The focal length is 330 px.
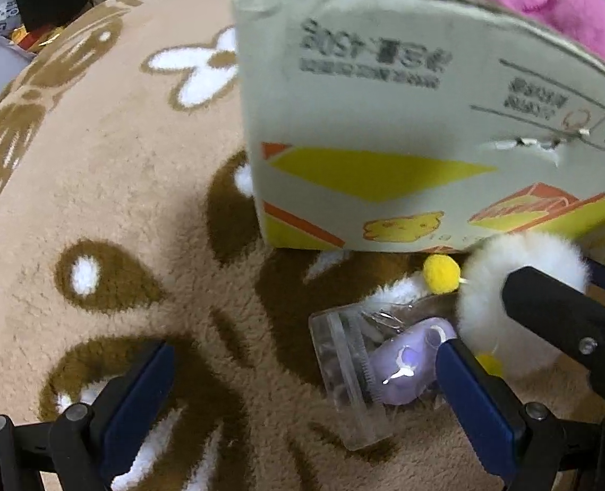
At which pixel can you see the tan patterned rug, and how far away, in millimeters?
[98, 200], 144 millimeters

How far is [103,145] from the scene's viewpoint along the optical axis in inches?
6.27

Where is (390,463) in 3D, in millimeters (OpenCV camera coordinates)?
(37, 92, 112)

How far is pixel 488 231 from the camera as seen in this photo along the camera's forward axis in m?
0.11

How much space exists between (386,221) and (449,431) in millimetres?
97

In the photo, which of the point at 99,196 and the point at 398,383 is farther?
the point at 99,196

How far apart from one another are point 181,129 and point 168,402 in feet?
0.44

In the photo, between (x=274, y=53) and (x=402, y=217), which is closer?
(x=274, y=53)

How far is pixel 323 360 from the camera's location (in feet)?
0.41

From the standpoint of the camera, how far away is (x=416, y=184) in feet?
0.28

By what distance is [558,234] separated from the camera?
0.11m

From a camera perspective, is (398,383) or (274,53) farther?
(398,383)

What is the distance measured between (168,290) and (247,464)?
81 millimetres

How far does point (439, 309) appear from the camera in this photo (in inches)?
5.30

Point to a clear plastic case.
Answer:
(354, 381)

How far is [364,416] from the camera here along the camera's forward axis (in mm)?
120

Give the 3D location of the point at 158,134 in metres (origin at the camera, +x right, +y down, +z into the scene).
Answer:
(-0.079, -0.061, 0.160)

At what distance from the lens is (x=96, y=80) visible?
187mm
